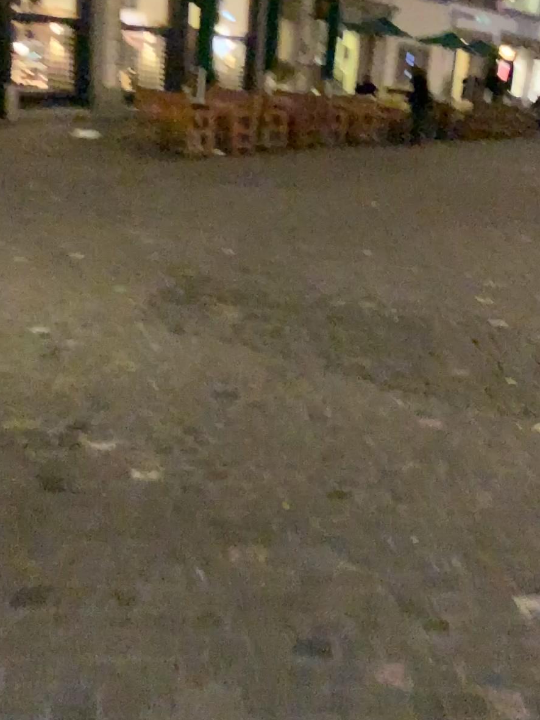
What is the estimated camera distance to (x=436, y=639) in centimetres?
223

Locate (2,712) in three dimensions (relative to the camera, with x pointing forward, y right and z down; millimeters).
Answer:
(1932, -528, 699)

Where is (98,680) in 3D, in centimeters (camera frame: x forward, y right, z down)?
(203, -36, 67)

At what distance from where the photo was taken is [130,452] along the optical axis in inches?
128

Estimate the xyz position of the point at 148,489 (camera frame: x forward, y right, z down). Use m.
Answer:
(2.98, -0.37, 0.40)

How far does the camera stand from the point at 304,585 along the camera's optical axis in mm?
2456

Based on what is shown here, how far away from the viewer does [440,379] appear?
13.8ft

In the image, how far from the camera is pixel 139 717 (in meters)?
1.92

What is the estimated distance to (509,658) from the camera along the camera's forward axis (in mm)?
2170

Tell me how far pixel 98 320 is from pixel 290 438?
72.6 inches

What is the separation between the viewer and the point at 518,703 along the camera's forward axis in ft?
6.60

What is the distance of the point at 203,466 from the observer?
10.4 feet

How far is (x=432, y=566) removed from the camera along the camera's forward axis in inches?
101
